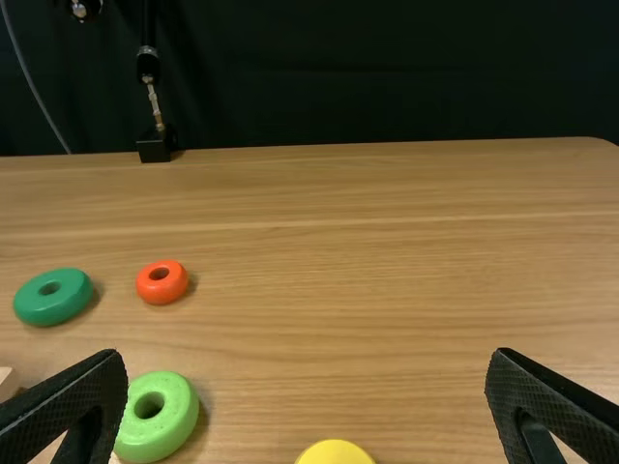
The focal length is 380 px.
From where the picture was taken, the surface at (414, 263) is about 13.9 in away.
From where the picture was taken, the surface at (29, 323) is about 11.7 in away.
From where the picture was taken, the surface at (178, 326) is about 11.8 in away.
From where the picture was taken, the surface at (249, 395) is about 9.7 in away.
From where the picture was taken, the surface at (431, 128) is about 26.3 in away.
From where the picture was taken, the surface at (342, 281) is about 13.2 in away.
